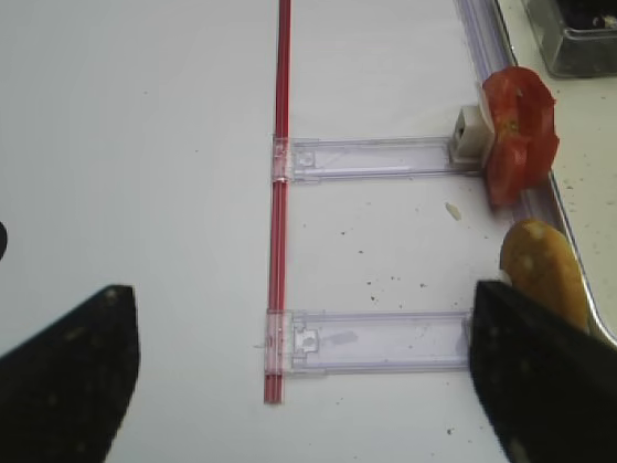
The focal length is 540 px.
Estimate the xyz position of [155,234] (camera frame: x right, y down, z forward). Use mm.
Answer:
(-109, 2, 383)

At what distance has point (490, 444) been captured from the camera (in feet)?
1.005

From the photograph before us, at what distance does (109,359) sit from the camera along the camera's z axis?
4.19 inches

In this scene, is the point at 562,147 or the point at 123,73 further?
the point at 123,73

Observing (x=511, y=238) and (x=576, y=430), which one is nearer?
(x=576, y=430)

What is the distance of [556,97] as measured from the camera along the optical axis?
1.385 ft

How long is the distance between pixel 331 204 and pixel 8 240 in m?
0.232

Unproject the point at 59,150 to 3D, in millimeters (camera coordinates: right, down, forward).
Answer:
(-197, -64, 425)

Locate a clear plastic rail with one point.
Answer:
(378, 157)

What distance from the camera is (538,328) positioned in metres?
0.095

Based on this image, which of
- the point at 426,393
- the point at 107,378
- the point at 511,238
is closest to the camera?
the point at 107,378

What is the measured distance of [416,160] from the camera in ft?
1.319

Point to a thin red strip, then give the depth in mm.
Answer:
(280,177), 401 mm

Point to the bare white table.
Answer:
[114, 122]

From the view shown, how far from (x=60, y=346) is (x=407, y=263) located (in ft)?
0.957

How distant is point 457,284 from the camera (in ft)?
1.155

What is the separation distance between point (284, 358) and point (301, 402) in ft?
0.091

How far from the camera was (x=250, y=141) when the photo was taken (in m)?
0.419

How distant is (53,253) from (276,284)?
0.159 metres

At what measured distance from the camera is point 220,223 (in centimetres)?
38.4
